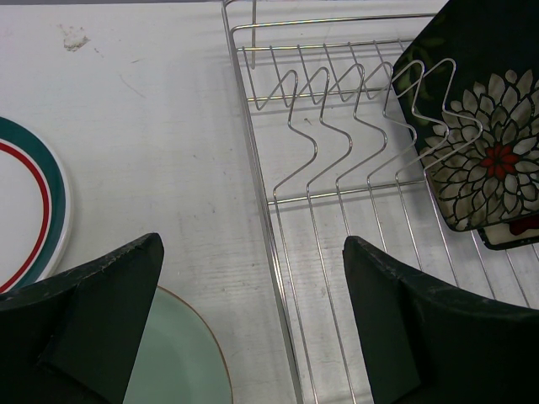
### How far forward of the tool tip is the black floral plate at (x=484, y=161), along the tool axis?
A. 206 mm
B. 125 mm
B

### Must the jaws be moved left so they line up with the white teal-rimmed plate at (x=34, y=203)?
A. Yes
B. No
A

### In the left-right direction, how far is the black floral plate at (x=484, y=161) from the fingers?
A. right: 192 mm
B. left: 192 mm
A

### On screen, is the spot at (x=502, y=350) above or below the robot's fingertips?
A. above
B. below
B

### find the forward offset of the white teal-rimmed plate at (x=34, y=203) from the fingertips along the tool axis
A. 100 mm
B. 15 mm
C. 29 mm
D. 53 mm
A

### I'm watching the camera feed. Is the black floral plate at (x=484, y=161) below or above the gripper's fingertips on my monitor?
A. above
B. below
A

